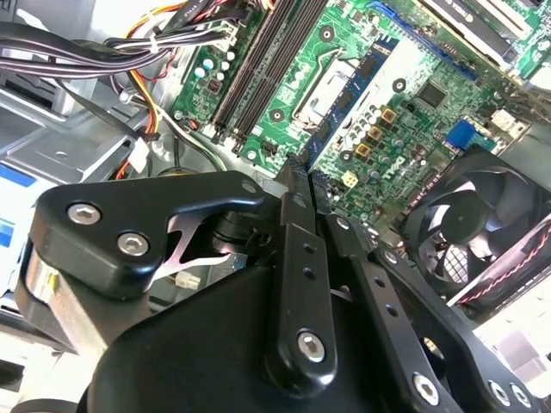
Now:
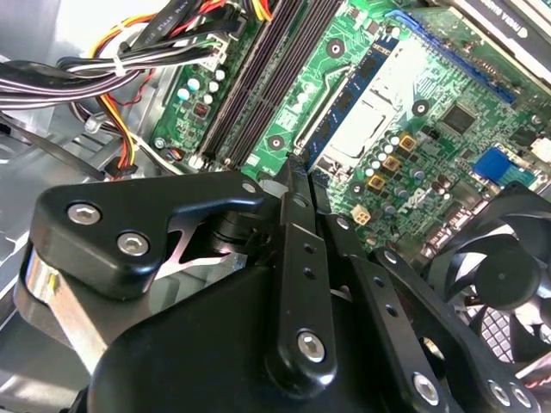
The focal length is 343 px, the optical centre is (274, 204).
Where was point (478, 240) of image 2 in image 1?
[446, 195]
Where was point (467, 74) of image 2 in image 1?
[438, 56]
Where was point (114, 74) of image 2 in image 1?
[149, 51]
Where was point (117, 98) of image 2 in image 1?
[145, 75]
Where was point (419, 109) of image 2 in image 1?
[398, 86]
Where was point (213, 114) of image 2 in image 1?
[224, 90]
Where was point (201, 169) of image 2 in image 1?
[214, 138]
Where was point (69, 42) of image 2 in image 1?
[102, 30]
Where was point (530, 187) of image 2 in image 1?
[492, 151]
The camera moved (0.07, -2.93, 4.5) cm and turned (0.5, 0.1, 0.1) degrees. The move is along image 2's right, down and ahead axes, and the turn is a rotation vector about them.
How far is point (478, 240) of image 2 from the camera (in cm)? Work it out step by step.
Same point in image 1: (446, 195)
Lens distortion: small
Corrected for the turn = (446, 195) rotated by (-0.5, -0.1, -0.1) degrees = (445, 198)
Shift in y = 198 − 240 = -42 px
Pixels from centre = 198 − 204 = -6 px
Depth = (focal length × move down − pixels from centre × move ahead) / shift = (343 × (-2.93) − (-6) × 4.5) / (-42) = (-1004.99 − (-27)) / (-42) = -977.99 / (-42) = 23.3 cm
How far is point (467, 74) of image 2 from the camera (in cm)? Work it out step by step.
Same point in image 1: (438, 56)
Lens distortion: small
Corrected for the turn = (438, 56) rotated by (-0.5, -0.1, -0.1) degrees = (436, 59)
Shift in x = 436 − 467 = -31 px
Pixels from centre = 436 − 274 = 162 px
Depth = (focal length × move right − pixels from centre × move ahead) / shift = (343 × 0.07 − 162 × 4.5) / (-31) = (24.01 − 729) / (-31) = -704.99 / (-31) = 22.7 cm
